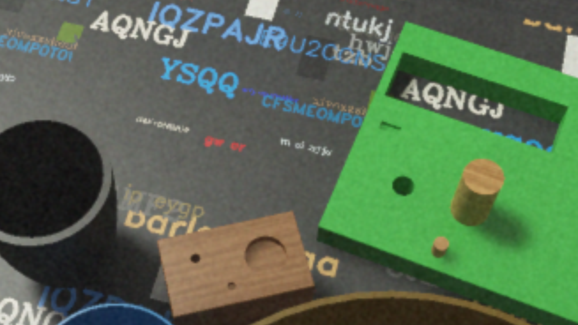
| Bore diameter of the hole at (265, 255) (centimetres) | 2.5 |
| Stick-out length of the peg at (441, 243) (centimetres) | 1.2 |
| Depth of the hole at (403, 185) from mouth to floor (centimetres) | 2.1 |
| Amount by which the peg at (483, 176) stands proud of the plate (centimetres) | 4.5 |
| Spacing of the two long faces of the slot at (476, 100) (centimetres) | 4.0 |
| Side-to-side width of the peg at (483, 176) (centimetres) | 2.5 |
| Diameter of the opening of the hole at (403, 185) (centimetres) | 1.5 |
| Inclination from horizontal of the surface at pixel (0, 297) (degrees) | 0 |
